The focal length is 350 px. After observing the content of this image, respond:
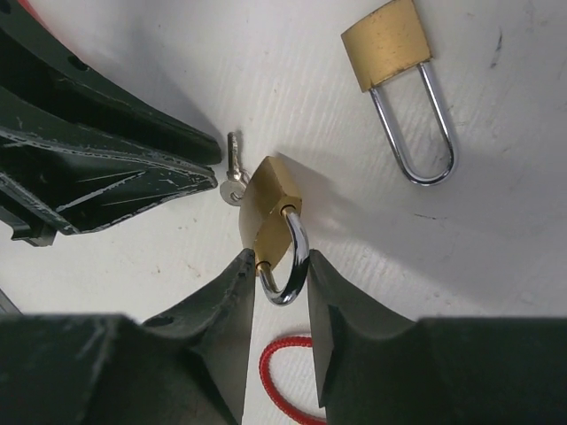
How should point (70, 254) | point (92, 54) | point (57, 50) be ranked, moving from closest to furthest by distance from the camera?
point (57, 50), point (92, 54), point (70, 254)

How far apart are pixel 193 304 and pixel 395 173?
0.11m

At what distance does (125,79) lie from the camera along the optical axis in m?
0.23

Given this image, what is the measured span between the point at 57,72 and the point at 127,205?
0.07 metres

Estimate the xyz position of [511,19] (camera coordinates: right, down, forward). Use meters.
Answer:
(0.080, -0.070, 0.121)

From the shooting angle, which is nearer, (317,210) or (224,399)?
(224,399)

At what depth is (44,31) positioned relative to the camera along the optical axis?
0.16 metres

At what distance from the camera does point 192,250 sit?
0.24 m

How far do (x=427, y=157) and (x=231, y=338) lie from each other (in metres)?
0.11

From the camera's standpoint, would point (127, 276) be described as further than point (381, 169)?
Yes

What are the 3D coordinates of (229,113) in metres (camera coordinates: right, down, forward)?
(-0.031, -0.057, 0.195)

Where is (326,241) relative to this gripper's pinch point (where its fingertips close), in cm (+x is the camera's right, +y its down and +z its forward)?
(2.3, -0.4, 3.1)

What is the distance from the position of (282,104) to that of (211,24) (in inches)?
2.48

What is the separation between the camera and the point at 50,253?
0.35 metres

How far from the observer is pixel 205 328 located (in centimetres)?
6.2

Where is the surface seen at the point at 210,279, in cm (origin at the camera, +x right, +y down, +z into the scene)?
(-5.0, 4.4, 23.4)

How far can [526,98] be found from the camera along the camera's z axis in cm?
12.4

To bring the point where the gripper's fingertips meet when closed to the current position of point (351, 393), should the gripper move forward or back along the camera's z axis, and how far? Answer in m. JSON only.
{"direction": "back", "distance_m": 0.086}

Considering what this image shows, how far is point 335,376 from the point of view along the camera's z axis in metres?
0.07

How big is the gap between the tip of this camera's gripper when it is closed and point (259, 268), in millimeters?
17

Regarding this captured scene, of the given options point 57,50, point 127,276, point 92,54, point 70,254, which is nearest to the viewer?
point 57,50

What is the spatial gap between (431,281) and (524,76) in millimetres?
89

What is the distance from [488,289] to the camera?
0.14 metres

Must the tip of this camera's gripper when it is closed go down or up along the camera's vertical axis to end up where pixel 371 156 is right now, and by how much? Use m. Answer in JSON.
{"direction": "up", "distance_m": 0.045}

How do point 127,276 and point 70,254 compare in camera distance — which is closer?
point 127,276

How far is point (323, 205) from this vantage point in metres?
0.18

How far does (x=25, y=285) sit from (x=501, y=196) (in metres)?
0.49
